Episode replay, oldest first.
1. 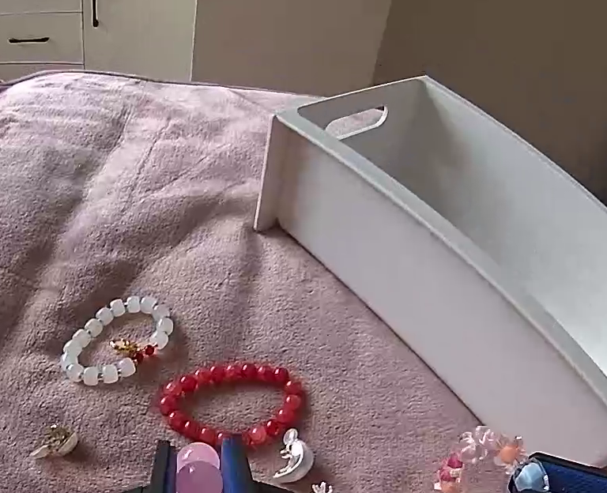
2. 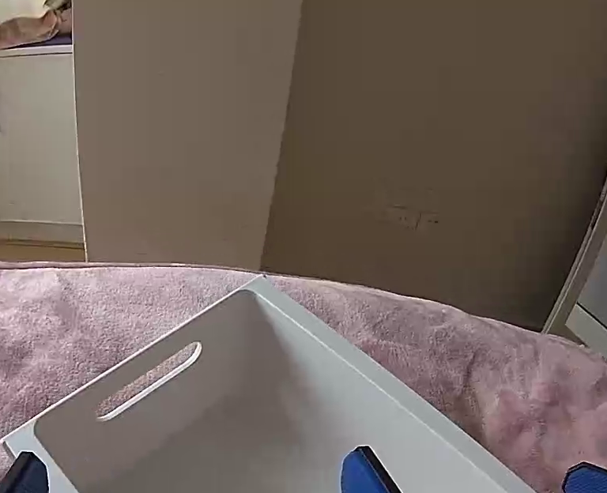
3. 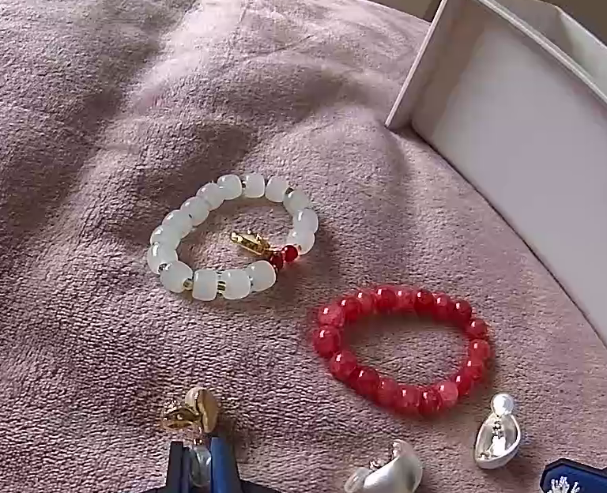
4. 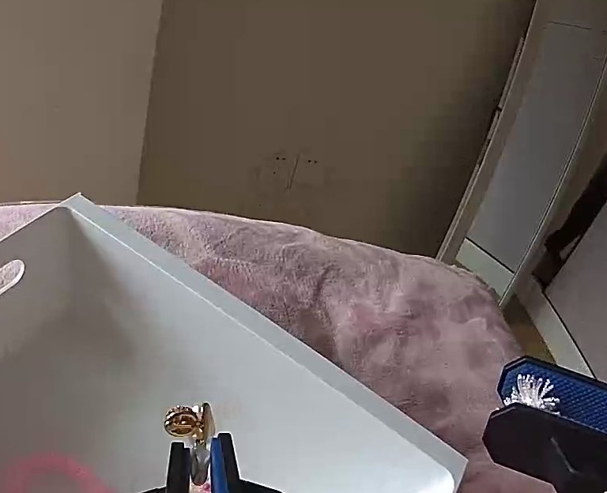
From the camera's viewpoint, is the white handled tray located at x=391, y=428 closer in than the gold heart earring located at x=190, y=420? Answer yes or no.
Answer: No.
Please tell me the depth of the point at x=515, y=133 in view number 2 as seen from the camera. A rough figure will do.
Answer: 101 cm.
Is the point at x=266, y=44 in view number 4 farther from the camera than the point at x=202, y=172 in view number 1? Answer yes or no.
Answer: Yes.
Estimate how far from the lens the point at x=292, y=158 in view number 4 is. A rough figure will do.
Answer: 113 cm.
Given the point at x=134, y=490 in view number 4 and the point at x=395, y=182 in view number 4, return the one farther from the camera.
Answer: The point at x=395, y=182 in view number 4.
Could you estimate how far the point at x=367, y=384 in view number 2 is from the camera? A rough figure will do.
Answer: 26 cm.
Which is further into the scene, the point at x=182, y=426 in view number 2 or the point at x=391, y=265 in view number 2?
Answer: The point at x=391, y=265 in view number 2.
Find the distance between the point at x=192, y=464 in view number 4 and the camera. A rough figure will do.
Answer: 11 cm.
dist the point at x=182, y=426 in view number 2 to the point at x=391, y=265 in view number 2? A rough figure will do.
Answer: 94 cm.
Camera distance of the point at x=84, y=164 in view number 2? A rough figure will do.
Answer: 85 cm.
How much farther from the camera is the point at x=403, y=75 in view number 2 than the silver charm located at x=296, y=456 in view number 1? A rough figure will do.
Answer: 67 cm.
